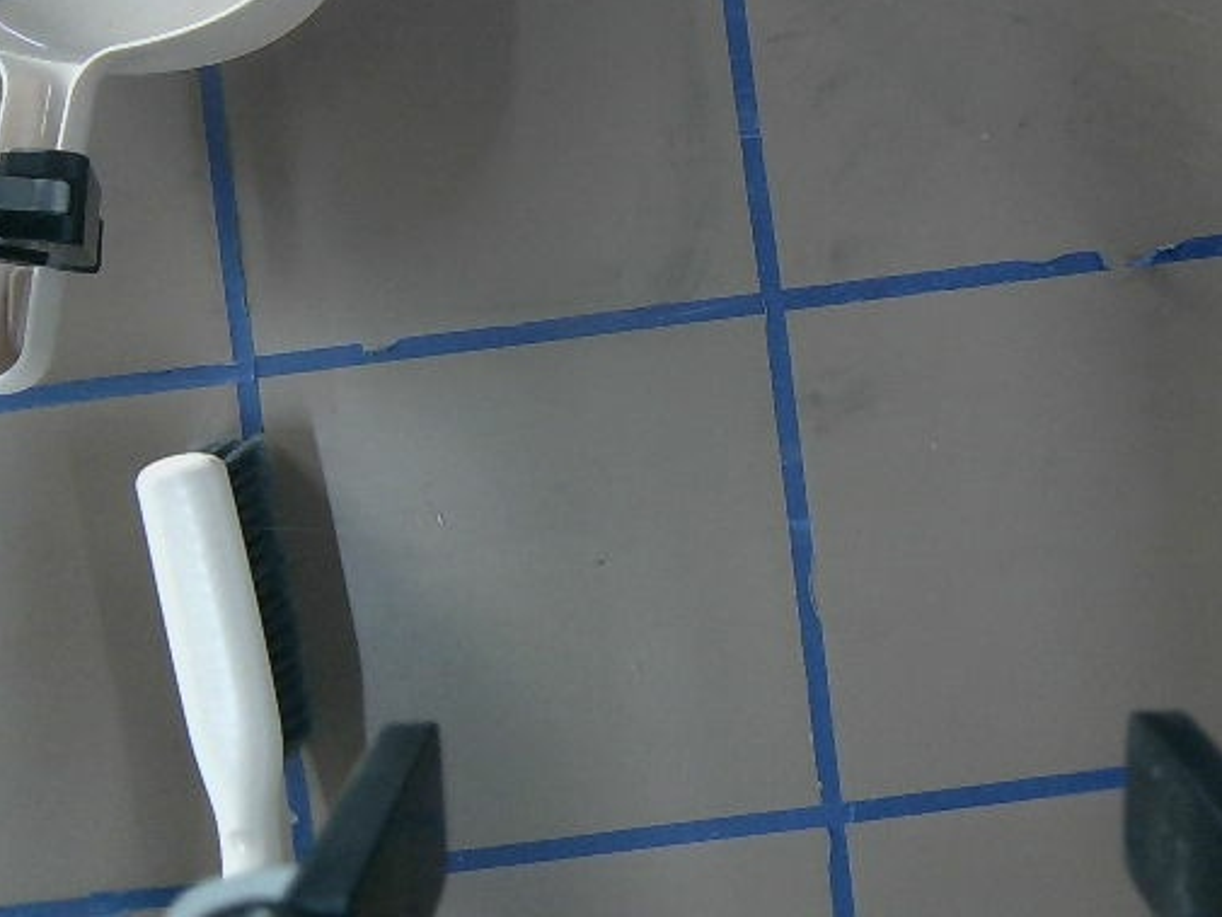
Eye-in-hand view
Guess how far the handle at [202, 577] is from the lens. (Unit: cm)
46.1 cm
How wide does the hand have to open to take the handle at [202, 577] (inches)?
1.4 in
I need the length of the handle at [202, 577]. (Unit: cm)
17.3 cm
